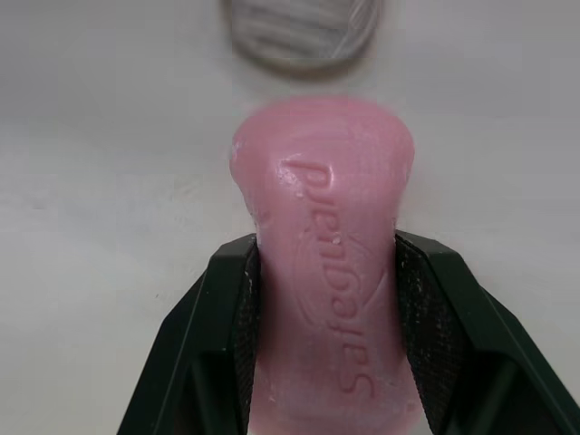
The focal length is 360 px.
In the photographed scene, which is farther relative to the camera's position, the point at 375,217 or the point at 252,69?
the point at 252,69

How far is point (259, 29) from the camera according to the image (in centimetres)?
12.5

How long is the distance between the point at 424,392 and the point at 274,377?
33mm

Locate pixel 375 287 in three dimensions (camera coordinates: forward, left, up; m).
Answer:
(0.080, -0.019, -0.016)

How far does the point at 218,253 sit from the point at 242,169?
0.025 meters

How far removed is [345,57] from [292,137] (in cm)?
5.6

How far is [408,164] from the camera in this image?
97mm

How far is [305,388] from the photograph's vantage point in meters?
0.081

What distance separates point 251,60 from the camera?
126 mm

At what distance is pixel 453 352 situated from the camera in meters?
0.061

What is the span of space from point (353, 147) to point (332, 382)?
0.055 meters

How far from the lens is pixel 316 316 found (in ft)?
0.259

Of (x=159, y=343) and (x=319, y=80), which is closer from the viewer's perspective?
(x=159, y=343)

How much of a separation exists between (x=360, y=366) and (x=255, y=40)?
0.111 m

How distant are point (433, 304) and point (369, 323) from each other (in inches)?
0.70

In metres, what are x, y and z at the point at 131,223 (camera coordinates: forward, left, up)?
(0.116, 0.053, -0.002)

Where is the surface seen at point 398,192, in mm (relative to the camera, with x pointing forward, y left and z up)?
(89, -27, 7)

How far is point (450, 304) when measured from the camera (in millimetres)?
62

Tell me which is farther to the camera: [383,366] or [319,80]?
[319,80]

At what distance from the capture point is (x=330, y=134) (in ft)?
0.278

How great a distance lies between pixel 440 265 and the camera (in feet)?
0.227
